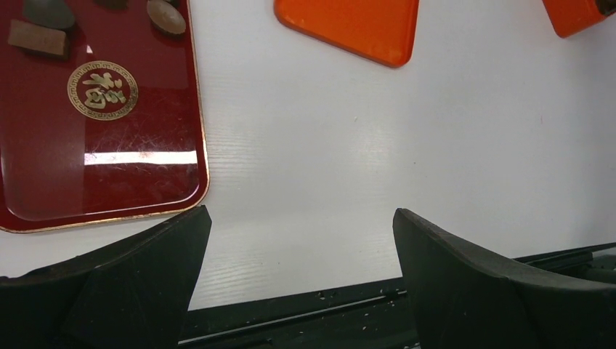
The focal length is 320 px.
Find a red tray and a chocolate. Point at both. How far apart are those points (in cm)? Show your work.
Red tray: pixel (103, 163), depth ≈ 28.0 cm
Chocolate: pixel (41, 40), depth ≈ 25.7 cm
Difference across the image ≈ 10.6 cm
Depth difference = 28.0 − 25.7 = 2.3 cm
Straight-line distance = √(difference across the image² + depth difference²) = √(10.6² + 2.3²) = 10.8 cm
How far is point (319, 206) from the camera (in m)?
0.35
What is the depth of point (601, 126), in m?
0.56
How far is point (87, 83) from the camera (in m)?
0.28
